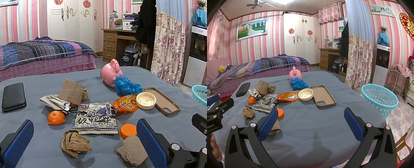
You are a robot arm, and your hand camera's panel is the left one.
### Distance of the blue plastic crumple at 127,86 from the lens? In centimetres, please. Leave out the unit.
39.5

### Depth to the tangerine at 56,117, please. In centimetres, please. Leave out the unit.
26.4

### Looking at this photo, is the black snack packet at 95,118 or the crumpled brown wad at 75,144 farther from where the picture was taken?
black snack packet

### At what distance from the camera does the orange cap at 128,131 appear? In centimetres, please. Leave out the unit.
25.4

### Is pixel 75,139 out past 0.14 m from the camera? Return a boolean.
True

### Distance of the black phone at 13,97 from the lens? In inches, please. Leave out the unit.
12.5

